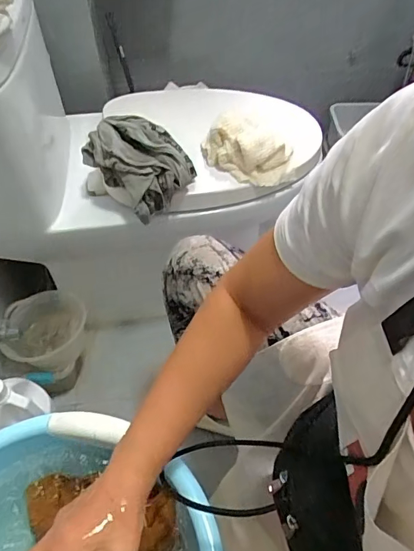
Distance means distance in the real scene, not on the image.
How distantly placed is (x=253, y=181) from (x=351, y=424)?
54.3 cm

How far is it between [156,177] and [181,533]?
52.6 cm

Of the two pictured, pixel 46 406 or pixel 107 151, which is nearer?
pixel 107 151

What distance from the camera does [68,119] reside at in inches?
41.36

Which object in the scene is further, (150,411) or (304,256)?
(150,411)

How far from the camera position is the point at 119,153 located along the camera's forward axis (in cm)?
73.1

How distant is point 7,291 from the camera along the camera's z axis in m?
0.910

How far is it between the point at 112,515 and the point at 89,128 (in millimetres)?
868

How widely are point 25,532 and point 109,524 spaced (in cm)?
19.0

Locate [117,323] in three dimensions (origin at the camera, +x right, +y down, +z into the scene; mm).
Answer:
(-225, 123, 1113)

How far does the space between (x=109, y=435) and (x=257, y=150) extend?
1.768 feet

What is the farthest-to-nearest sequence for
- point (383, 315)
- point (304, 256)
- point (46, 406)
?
point (46, 406) > point (304, 256) > point (383, 315)

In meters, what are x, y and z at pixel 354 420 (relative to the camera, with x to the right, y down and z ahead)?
(0.117, 0.116, 0.351)

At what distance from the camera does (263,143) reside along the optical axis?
2.602 ft

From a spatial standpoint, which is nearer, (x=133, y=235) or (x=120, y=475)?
(x=120, y=475)

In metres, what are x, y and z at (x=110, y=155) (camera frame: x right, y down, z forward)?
(-0.160, -0.199, 0.732)

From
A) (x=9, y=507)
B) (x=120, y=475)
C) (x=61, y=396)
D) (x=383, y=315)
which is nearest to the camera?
(x=383, y=315)

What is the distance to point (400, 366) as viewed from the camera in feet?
0.899

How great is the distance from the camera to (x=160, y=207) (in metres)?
0.795

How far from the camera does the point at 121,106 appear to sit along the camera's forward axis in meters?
0.989

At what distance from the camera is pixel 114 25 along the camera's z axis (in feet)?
3.782

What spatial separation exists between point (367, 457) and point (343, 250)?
0.159 m

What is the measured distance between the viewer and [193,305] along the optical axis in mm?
611
